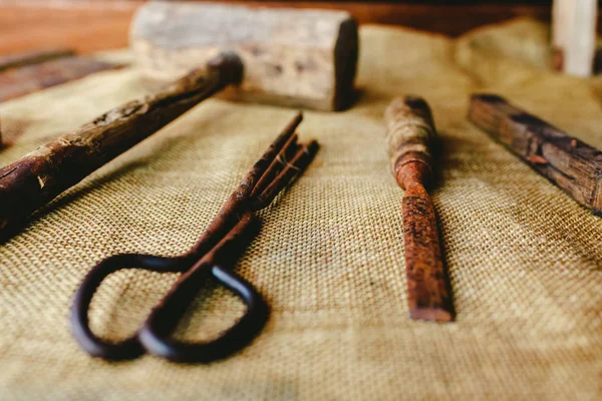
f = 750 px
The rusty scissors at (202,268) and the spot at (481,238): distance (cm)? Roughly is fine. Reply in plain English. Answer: Looks like 19 cm.
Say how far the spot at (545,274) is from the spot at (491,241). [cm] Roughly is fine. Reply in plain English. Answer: It comes to 4 cm.
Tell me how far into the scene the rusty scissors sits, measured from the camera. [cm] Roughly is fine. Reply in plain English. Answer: Its depth is about 42 cm.
